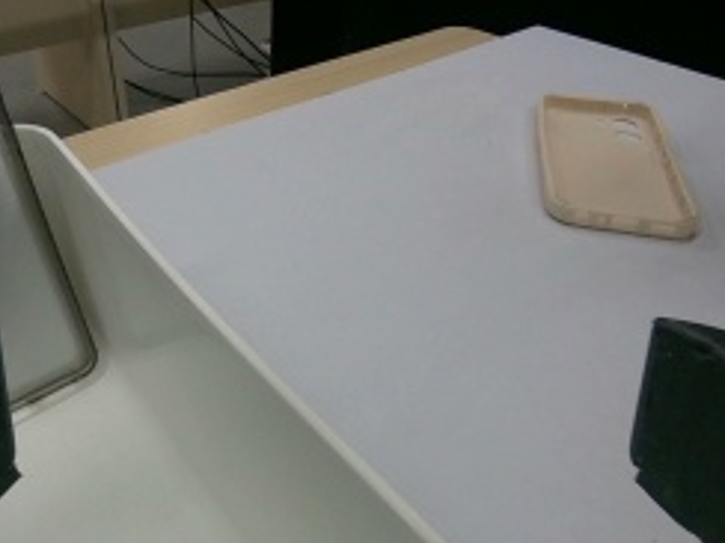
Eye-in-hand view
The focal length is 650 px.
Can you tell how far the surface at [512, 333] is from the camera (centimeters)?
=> 31.2 centimeters
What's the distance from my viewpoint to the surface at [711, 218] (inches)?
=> 16.2 inches
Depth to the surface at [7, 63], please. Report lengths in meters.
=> 2.216 meters
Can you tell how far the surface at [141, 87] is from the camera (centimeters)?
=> 206.5 centimeters
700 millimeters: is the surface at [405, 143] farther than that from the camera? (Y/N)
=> N
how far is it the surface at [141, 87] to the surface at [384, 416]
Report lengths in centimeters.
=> 205.9 centimeters
